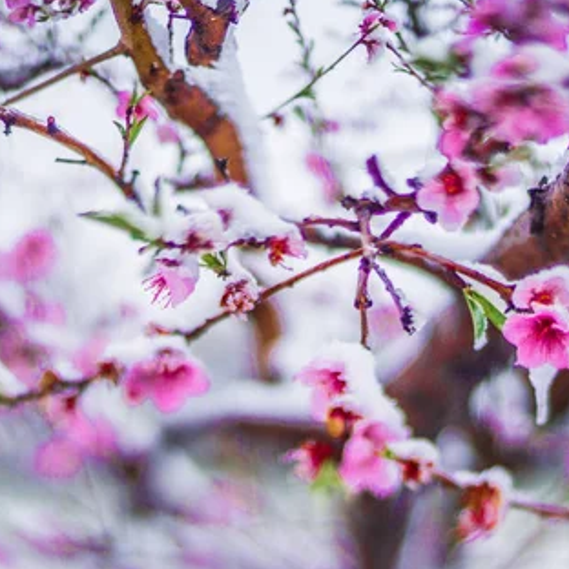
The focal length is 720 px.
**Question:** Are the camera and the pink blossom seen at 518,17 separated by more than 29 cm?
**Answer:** No.

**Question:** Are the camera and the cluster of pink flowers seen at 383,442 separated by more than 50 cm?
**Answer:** No.

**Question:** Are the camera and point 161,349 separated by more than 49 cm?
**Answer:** No.

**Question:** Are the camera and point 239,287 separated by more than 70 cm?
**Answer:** No.

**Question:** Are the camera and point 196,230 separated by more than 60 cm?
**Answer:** No.

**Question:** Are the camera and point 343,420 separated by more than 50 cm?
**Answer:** No.

